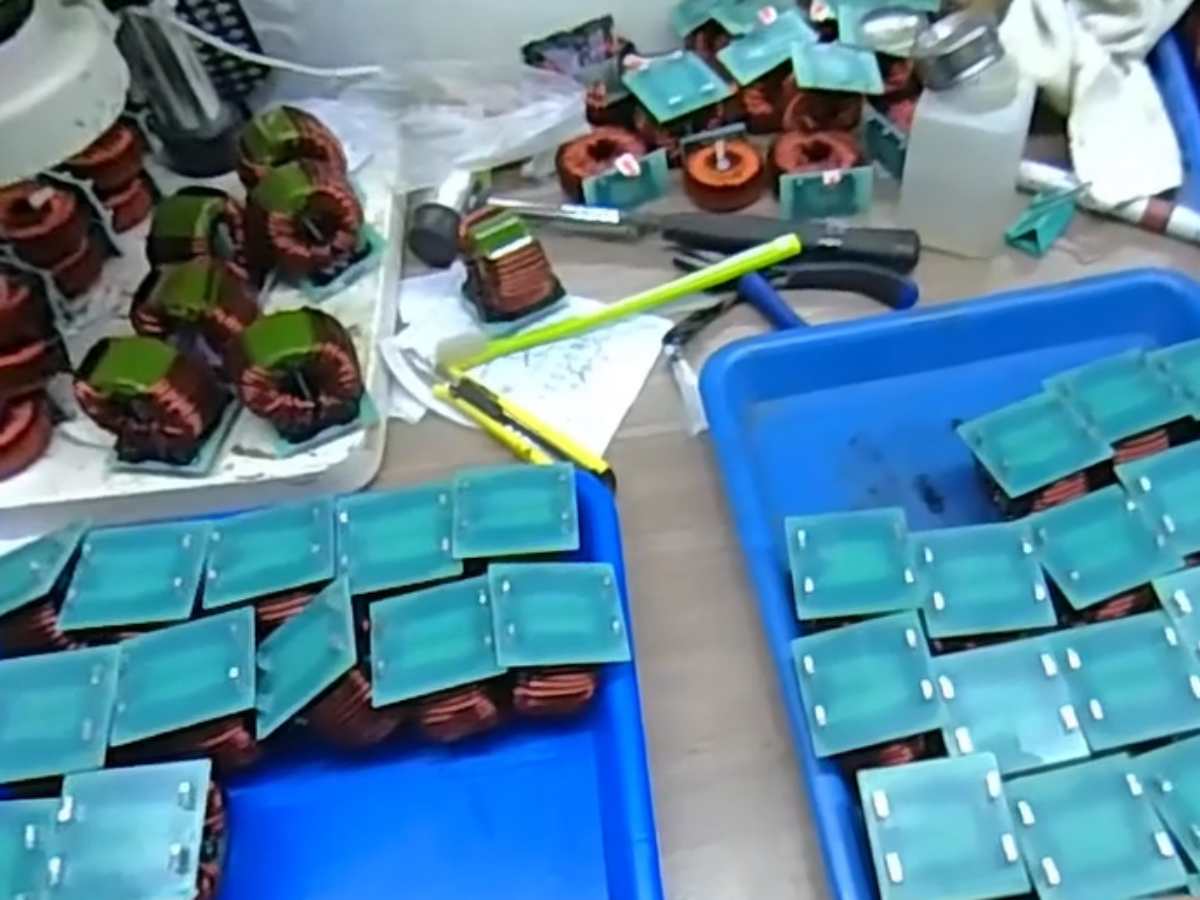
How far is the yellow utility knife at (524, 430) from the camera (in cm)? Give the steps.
Edge pixels: (441, 377), (613, 488)
Actual size across the line of sight: about 9.5 cm
Size in the image = sqrt((613 - 441)^2 + (488 - 377)^2) = 205 px
Focal length: about 1030 px
Depth = focal length * actual size / size in the image = 1030 * 9.5 / 205 = 47.7 cm
